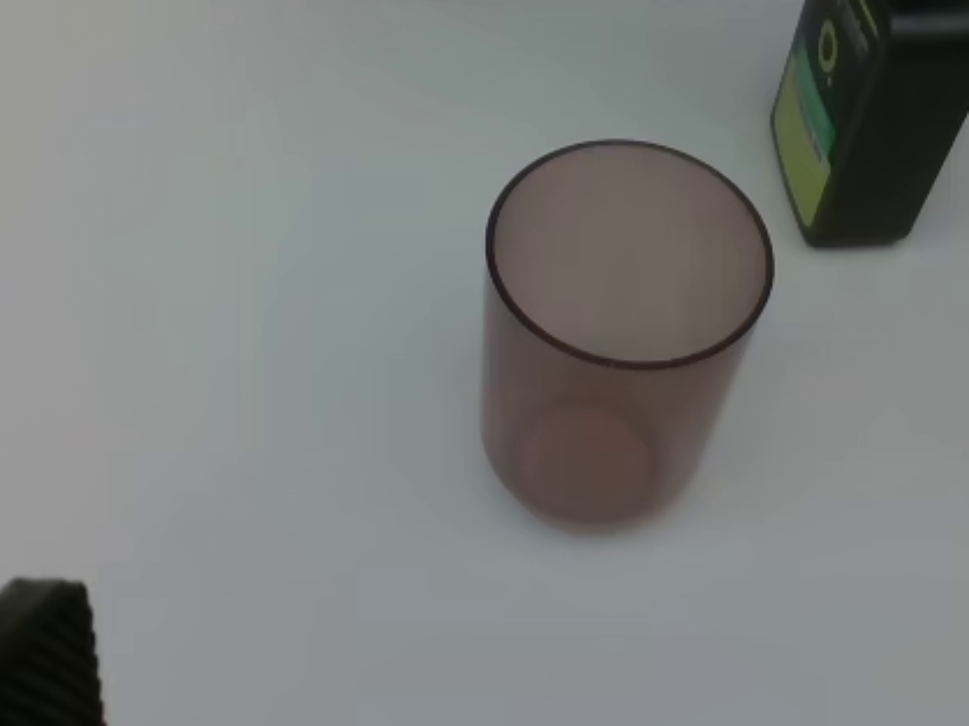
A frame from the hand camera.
you're the gripper. is the dark green bottle less than 50 cm from your fingertips?

Yes

How far forward, along the gripper's axis, is the translucent mauve plastic cup from the tips of the jaws? (in centimetres)

Around 25.3 cm to go.

The translucent mauve plastic cup, left or right of the fingertips, and how much? (in centimetres)

Maybe 2.9 cm right.

